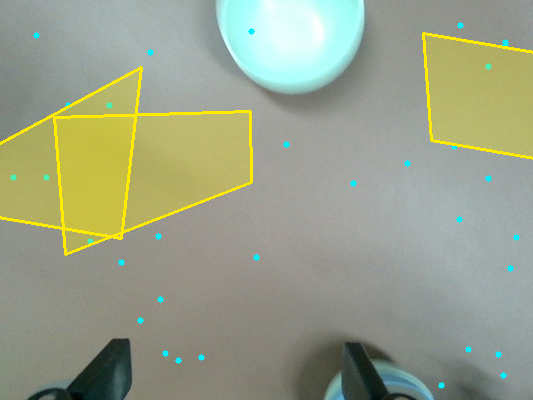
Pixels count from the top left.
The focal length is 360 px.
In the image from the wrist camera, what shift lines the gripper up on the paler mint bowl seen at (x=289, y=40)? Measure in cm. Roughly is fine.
4cm right; 24cm up

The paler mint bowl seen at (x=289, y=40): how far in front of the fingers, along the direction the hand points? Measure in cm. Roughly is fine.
about 23cm

